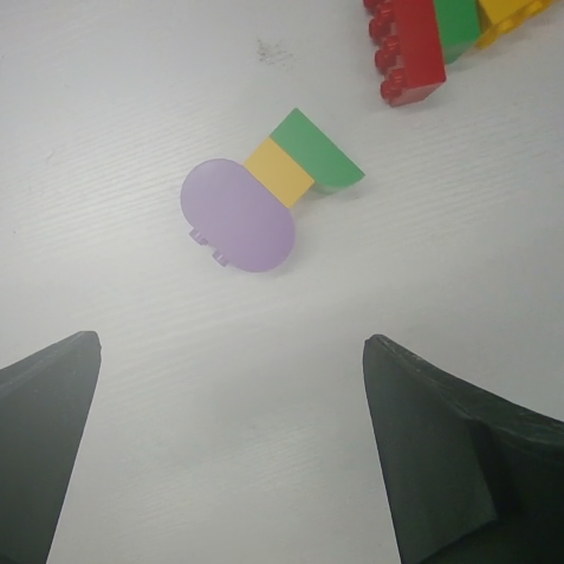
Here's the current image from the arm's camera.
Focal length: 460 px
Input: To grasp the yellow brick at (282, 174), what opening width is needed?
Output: 1.9 centimetres
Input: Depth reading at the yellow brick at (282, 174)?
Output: 22.4 centimetres
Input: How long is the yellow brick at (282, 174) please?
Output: 3.1 centimetres
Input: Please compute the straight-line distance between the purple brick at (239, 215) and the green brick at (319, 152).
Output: 4.9 centimetres
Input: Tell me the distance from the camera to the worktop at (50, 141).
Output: 25.4 centimetres
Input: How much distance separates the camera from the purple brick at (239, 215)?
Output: 22.5 centimetres
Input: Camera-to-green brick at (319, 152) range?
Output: 22.3 centimetres
